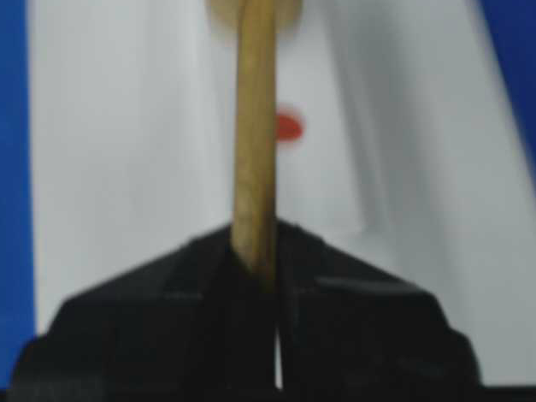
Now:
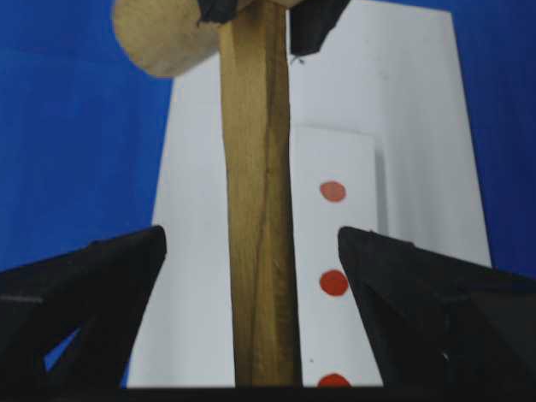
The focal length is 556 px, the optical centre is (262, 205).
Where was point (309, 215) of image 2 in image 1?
out of view
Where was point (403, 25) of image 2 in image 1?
out of view
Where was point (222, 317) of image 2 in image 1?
[131, 100]
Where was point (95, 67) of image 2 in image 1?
out of view
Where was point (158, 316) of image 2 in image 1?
[55, 112]
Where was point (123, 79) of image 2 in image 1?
out of view
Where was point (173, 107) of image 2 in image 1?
out of view
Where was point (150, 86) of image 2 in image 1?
out of view
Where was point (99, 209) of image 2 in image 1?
out of view
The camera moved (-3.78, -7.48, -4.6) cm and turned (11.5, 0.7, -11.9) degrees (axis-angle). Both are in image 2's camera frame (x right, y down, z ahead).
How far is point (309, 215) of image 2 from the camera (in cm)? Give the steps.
In image 1: out of view, so can't triangulate
Depth ≈ 34.5 cm
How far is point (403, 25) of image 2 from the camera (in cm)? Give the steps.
In image 1: out of view, so can't triangulate
Depth ≈ 45.4 cm
